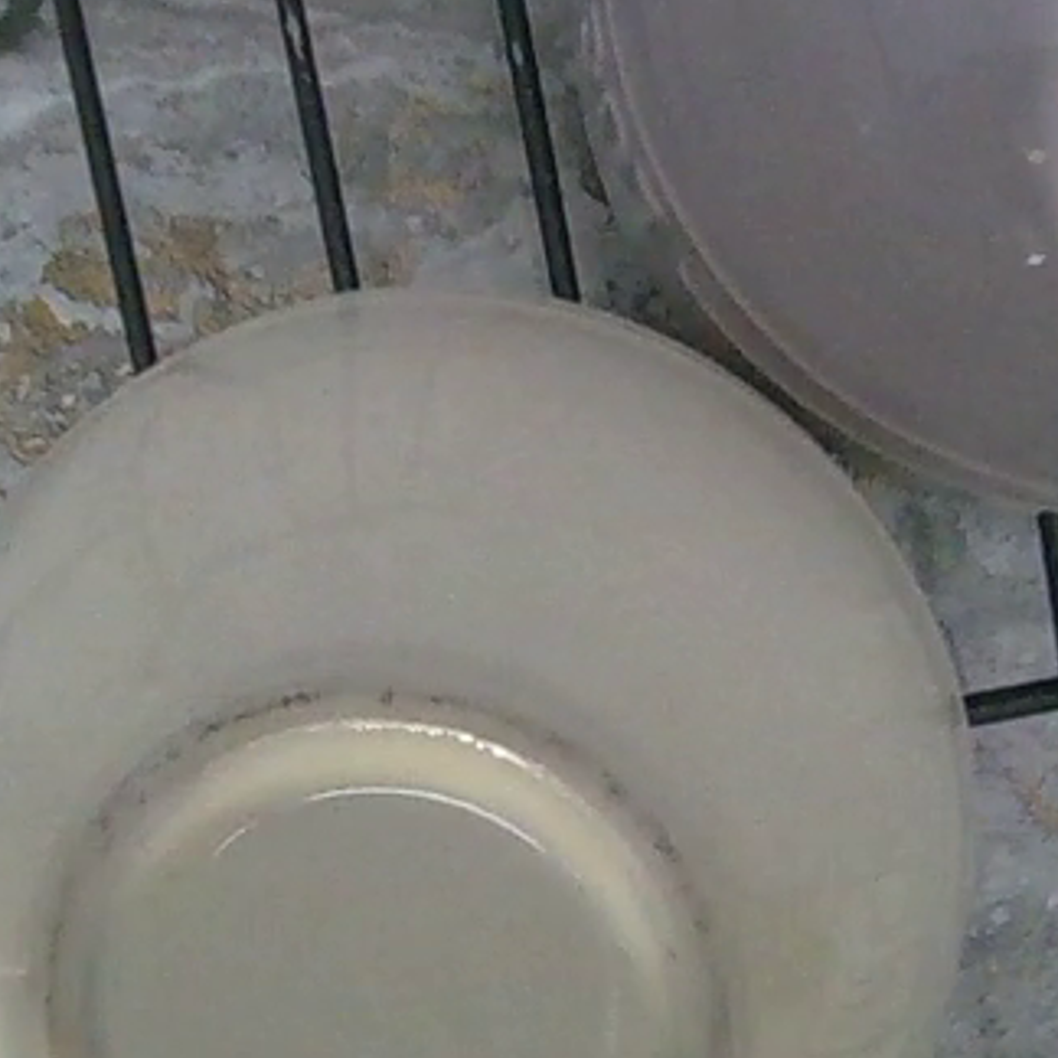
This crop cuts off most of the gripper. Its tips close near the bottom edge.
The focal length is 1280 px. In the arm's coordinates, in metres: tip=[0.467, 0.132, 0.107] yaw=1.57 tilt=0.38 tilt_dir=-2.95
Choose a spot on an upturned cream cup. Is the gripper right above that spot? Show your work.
Upturned cream cup: pixel (435, 831)
Spot straight below the gripper: (459, 1052)
Error right in the image ≈ -0.001 m
Error up in the image ≈ 0.017 m
Image right, in the arm's axes = (cos(yaw), sin(yaw)) = (cos(1.57), sin(1.57)) = (0.001, 1.000)
Image up, in the arm's axes = (-sin(yaw), cos(yaw)) = (-1.000, 0.001)
Move = error right × image right + error up × image up = -0.001 × (0.001, 1.000) + 0.017 × (-1.000, 0.001) = (-0.017, -0.001) m
Goal = tip + move = (0.467, 0.132) + (-0.017, -0.001) = (0.450, 0.131) m
Length of the move = √((-0.017)² + (-0.001)²) = 0.017 m
Lined up (within 0.02 m)? 0.017 < 0.02, so yes
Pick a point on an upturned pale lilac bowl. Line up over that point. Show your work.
Upturned pale lilac bowl: pixel (1030, 148)
Spot straight below the gripper: (459, 1052)
Error right in the image ≈ 0.044 m
Error up in the image ≈ 0.065 m
Image right, in the arm's axes = (cos(yaw), sin(yaw)) = (cos(1.57), sin(1.57)) = (0.001, 1.000)
Image up, in the arm's axes = (-sin(yaw), cos(yaw)) = (-1.000, 0.001)
Move = error right × image right + error up × image up = 0.044 × (0.001, 1.000) + 0.065 × (-1.000, 0.001) = (-0.065, 0.044) m
Goal = tip + move = (0.467, 0.132) + (-0.065, 0.044) = (0.402, 0.176) m
Length of the move = √((-0.065)² + 0.044²) = 0.078 m
Already lined up (within 0.02 m)? 0.078 ≥ 0.02, so no
